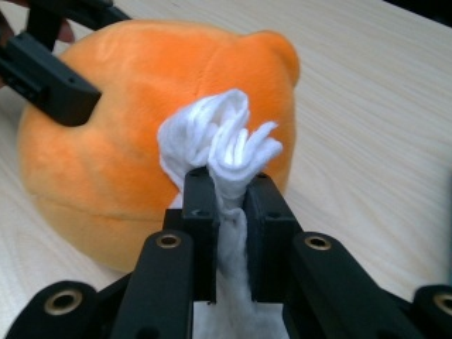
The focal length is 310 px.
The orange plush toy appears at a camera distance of 12.7cm.
